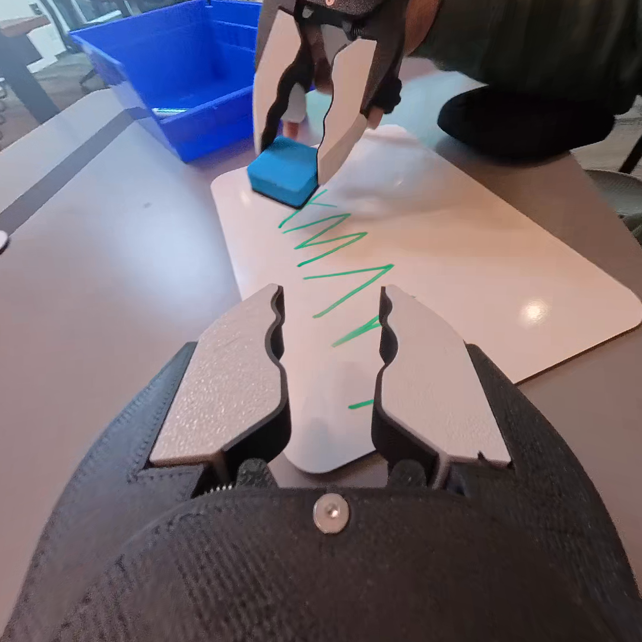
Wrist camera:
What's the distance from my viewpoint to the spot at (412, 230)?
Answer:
It's about 9 in away.
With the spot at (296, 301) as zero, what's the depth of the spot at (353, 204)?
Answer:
2 in, approximately.
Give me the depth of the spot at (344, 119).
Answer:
The depth is 8 in.
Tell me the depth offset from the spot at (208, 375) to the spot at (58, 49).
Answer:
Close to 161 in.
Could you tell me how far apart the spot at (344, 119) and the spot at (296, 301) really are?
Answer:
Somewhere around 5 in.
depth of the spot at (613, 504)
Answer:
The camera is 5 in from the spot at (613, 504).
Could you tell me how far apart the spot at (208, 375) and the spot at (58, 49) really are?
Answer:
Somewhere around 262 in.
